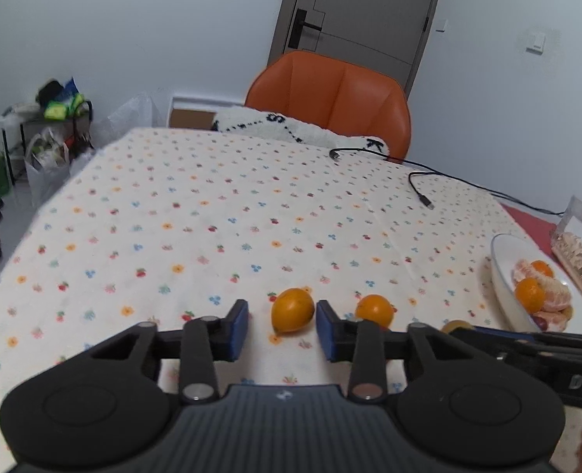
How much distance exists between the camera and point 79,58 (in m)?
1.07

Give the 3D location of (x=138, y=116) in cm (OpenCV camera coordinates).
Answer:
(-74.7, -59.4, 118.8)

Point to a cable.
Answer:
[425,201]

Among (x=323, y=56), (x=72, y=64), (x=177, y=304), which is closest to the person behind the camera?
(x=177, y=304)

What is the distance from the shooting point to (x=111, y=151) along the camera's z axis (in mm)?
294

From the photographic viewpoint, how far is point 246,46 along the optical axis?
129.0cm

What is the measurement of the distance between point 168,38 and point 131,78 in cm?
30.9

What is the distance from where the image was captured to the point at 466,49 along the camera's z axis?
1043mm

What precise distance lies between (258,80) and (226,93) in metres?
0.84

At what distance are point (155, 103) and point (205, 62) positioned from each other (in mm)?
361

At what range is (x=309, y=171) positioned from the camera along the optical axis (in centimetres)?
36.5

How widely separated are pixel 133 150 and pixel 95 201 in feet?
0.39

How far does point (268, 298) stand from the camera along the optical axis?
0.18 metres

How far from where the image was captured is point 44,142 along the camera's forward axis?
1063 millimetres

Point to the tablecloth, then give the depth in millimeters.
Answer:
(209, 220), 236 millimeters

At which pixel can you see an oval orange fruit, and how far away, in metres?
[293,309], 0.158 metres

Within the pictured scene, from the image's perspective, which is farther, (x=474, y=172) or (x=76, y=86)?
(x=76, y=86)

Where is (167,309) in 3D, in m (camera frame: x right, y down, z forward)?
(-0.073, 0.043, 0.157)

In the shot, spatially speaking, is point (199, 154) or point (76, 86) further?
point (76, 86)

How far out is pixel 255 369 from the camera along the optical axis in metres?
0.14
